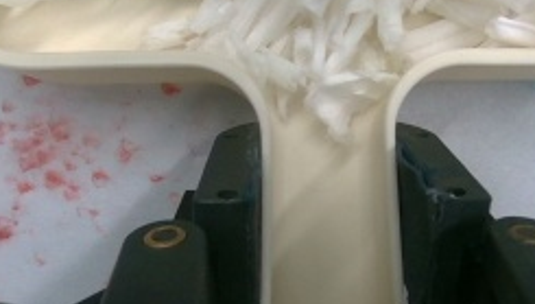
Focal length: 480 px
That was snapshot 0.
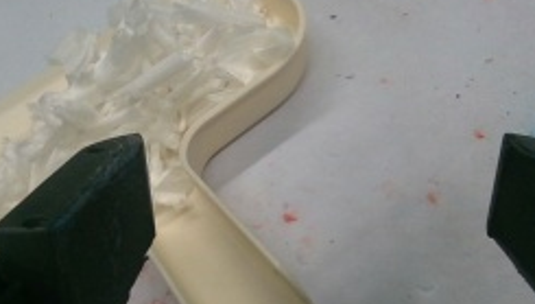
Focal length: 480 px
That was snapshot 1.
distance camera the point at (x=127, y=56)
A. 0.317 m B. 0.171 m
B. 0.171 m
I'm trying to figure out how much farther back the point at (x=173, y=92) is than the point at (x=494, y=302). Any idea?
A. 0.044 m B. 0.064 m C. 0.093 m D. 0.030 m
A. 0.044 m
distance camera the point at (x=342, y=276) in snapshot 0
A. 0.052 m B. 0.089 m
B. 0.089 m
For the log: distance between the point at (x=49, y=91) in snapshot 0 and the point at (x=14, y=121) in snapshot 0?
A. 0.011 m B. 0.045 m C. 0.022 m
A. 0.011 m
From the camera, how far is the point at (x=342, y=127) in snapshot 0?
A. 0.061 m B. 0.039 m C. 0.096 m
C. 0.096 m
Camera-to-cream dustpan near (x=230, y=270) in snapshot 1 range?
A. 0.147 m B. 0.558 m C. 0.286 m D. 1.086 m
A. 0.147 m
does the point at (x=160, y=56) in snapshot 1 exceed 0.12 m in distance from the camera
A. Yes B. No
A. Yes
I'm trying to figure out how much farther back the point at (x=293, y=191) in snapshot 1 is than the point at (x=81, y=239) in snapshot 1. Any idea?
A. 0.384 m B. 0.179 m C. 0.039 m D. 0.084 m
D. 0.084 m
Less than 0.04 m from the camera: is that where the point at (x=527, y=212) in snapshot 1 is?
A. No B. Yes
A. No
